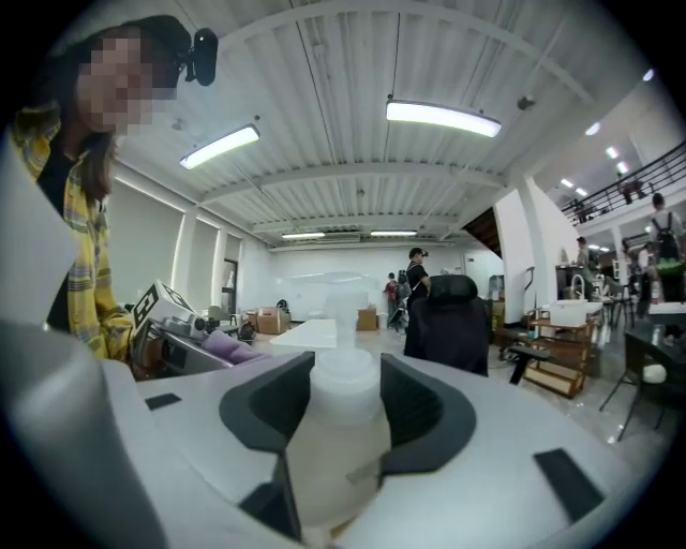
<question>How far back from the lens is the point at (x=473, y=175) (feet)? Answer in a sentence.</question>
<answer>I'd say 6.5 feet.</answer>
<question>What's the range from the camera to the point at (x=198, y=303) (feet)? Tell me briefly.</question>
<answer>Roughly 10.4 feet.</answer>
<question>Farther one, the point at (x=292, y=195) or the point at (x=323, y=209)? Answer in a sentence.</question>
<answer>The point at (x=323, y=209) is the more distant one.</answer>
